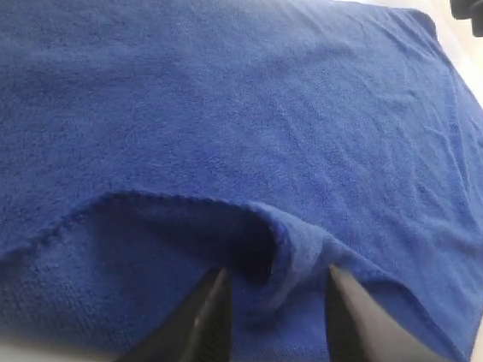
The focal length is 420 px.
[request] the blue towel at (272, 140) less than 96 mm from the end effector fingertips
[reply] no
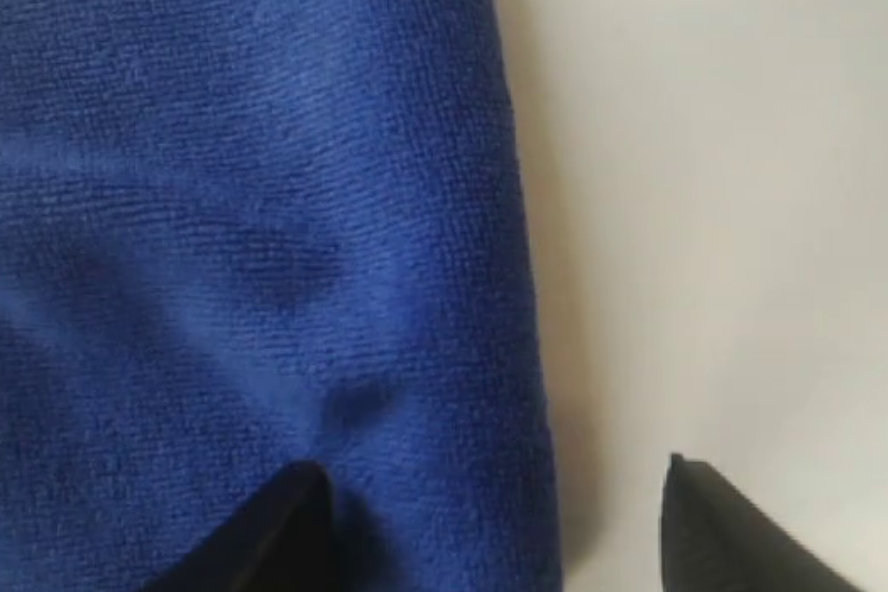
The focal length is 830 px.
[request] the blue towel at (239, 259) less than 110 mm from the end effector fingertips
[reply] yes
